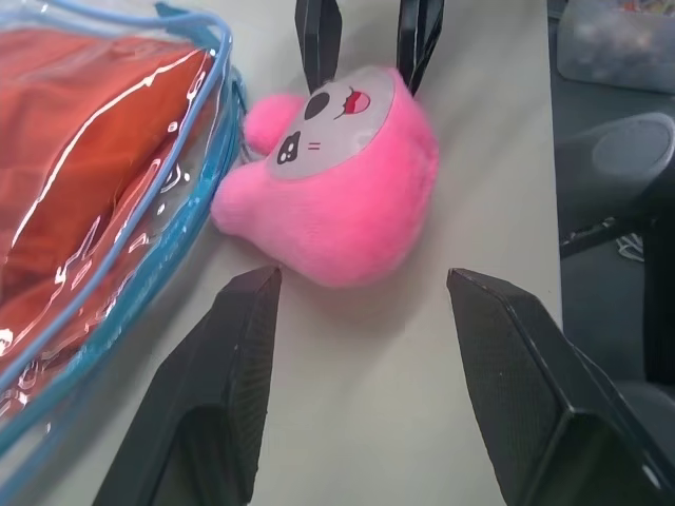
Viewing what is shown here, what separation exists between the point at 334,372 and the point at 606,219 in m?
0.310

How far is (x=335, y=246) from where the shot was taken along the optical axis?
0.477 feet

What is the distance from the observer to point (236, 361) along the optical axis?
0.063 meters

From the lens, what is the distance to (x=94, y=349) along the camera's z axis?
0.153m

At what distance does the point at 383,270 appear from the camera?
0.155m

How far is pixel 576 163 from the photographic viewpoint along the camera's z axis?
0.353m

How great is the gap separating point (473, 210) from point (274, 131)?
0.103 meters

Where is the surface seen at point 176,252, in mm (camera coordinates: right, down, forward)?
(-66, -1, 172)

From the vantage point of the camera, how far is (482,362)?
0.267 feet

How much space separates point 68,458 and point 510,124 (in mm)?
263

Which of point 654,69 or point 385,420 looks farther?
point 654,69

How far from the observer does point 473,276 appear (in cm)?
9.4

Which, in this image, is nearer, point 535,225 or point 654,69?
point 535,225

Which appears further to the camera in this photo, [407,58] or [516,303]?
[407,58]

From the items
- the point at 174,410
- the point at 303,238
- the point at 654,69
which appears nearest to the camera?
the point at 174,410

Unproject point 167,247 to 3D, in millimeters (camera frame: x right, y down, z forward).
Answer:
(-68, -3, 167)

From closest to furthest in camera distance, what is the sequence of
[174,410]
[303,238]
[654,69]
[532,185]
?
[174,410] → [303,238] → [532,185] → [654,69]

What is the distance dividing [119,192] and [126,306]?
0.158 feet

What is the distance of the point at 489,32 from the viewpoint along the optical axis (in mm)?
258

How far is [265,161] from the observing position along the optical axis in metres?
0.168

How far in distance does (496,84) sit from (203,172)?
17.4 centimetres

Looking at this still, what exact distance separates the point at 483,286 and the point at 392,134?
83 millimetres

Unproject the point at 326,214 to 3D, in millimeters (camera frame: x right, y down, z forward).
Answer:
(-4, -14, 145)
